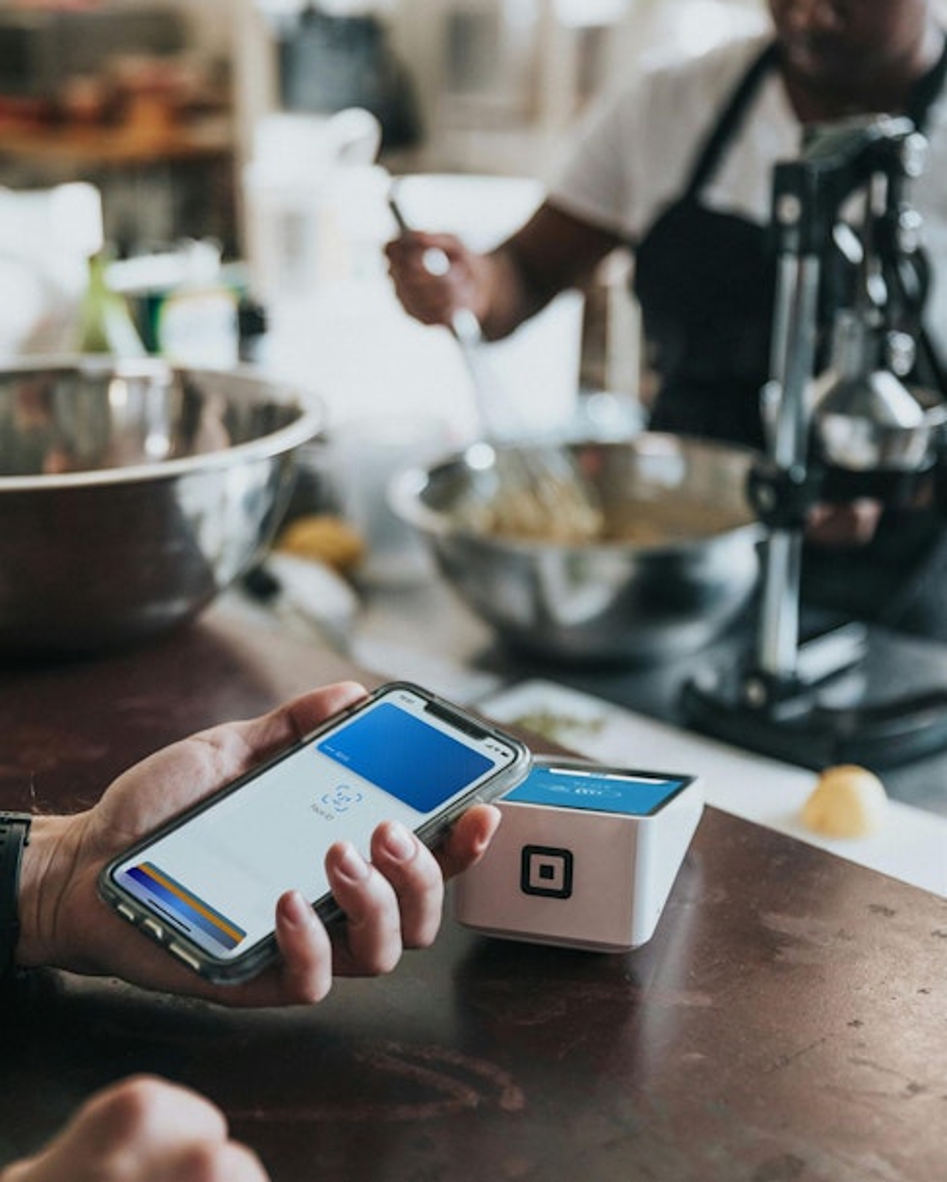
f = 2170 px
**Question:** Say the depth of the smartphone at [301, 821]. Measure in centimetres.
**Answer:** around 77.2 centimetres

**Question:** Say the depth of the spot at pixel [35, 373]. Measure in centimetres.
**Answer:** around 116.5 centimetres

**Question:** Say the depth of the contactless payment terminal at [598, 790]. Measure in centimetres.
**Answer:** around 80.1 centimetres

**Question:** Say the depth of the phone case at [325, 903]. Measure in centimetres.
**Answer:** around 73.4 centimetres

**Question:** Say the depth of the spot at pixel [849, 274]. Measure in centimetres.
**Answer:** around 111.9 centimetres

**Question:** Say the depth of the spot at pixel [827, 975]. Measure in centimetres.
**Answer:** around 78.3 centimetres

